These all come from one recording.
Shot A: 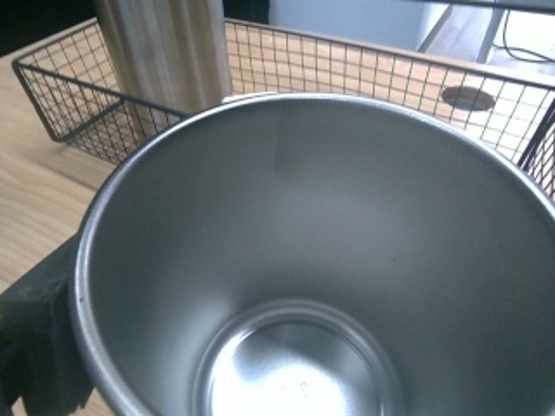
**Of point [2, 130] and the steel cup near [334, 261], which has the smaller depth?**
steel cup near [334, 261]

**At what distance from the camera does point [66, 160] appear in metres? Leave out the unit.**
0.329

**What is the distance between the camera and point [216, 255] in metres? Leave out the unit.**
0.111

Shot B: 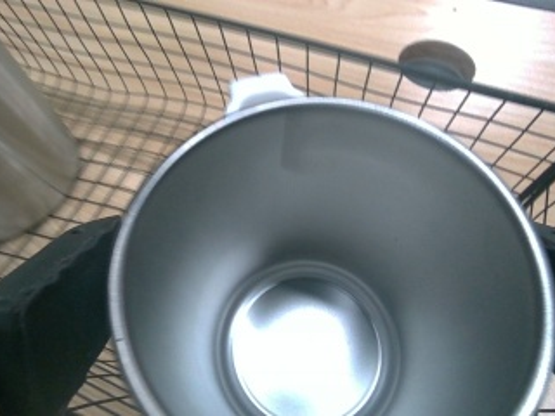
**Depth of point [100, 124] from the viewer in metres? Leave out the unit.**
0.234

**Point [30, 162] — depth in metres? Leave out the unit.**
0.182

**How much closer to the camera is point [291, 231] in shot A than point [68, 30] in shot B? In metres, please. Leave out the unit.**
0.161

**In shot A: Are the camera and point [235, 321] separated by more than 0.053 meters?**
Yep.

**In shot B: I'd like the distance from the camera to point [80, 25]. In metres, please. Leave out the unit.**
0.286

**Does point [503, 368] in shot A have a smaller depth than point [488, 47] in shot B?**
Yep.

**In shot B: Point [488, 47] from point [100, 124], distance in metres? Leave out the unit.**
0.266

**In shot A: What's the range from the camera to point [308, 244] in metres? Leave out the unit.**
0.123

